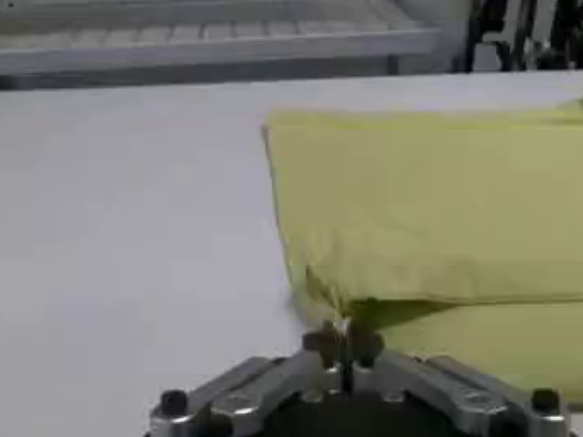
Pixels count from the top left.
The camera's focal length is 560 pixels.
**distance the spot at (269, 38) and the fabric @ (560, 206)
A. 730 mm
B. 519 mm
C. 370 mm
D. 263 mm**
A

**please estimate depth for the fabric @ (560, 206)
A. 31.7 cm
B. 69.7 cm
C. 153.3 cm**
A

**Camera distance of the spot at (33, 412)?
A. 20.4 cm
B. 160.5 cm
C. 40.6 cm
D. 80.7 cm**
A

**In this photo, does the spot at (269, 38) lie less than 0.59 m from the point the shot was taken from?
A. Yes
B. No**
B

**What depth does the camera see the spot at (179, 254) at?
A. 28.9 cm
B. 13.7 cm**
A

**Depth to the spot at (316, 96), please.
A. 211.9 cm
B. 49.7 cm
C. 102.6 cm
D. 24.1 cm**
B

